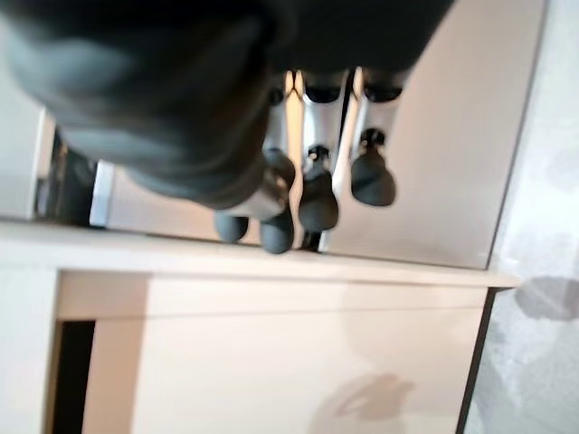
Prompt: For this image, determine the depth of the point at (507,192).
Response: Approximately 62.1 centimetres.

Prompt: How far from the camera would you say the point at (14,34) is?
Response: Approximately 3.7 centimetres.

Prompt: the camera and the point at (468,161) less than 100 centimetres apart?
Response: Yes.

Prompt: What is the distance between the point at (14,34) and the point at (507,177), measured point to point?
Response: Approximately 79.8 centimetres.

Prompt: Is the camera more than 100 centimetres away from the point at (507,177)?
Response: No.

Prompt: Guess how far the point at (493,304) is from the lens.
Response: Approximately 62.2 centimetres.

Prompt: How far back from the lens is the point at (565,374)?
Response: Approximately 51.1 centimetres.

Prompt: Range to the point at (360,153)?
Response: Approximately 14.0 centimetres.

